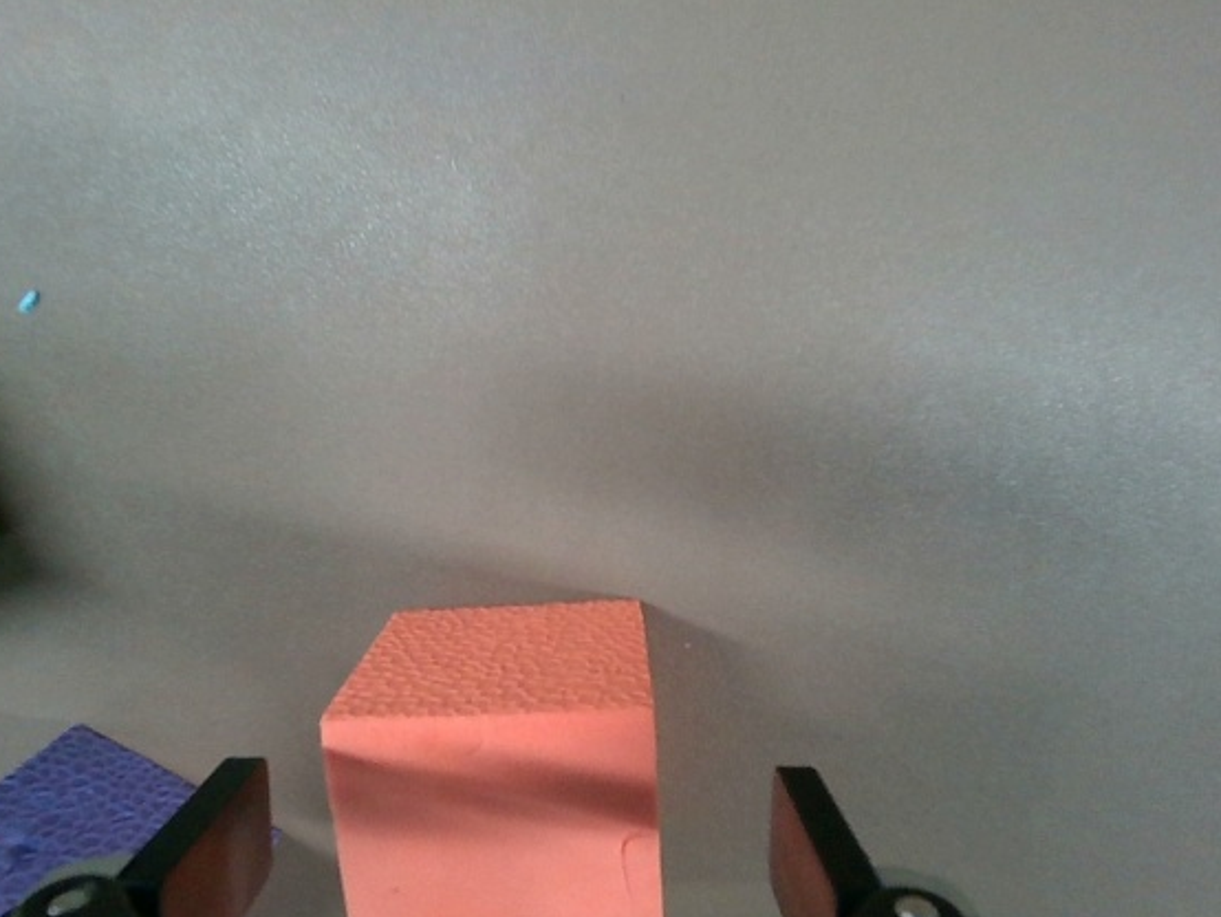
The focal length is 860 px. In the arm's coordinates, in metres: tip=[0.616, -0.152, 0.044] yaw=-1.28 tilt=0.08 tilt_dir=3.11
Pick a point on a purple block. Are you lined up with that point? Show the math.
Purple block: pixel (29, 821)
Where the gripper would land: (521, 808)
Error right in the picture ≈ -0.108 m
Error up in the picture ≈ -0.012 m
Picture right, in the arm's axes = (cos(yaw), sin(yaw)) = (cos(-1.28), sin(-1.28)) = (0.287, -0.958)
Picture up, in the arm's axes = (-sin(yaw), cos(yaw)) = (0.958, 0.287)
Move = error right * picture right + error up * picture up = -0.108 * (0.287, -0.958) + (-0.012) * (0.958, 0.287) = (-0.042, 0.100) m
New position = tip + move = (0.616, -0.152) + (-0.042, 0.100) = (0.574, -0.052) m
Length of the move = sqrt((-0.042)^2 + 0.100^2) = 0.108 m
Lined up (within 0.02 m)? 0.108 >= 0.02, so no
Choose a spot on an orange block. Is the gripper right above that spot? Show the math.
Orange block: pixel (492, 821)
Where the gripper would land: (521, 808)
Error right in the picture ≈ -0.003 m
Error up in the picture ≈ 0.007 m
Picture right, in the arm's axes = (cos(yaw), sin(yaw)) = (cos(-1.28), sin(-1.28)) = (0.287, -0.958)
Picture up, in the arm's axes = (-sin(yaw), cos(yaw)) = (0.958, 0.287)
Move = error right * picture right + error up * picture up = -0.003 * (0.287, -0.958) + 0.007 * (0.958, 0.287) = (0.006, 0.005) m
New position = tip + move = (0.616, -0.152) + (0.006, 0.005) = (0.622, -0.147) m
Length of the move = sqrt(0.006^2 + 0.005^2) = 0.008 m
Lined up (within 0.02 m)? 0.008 < 0.02, so yes
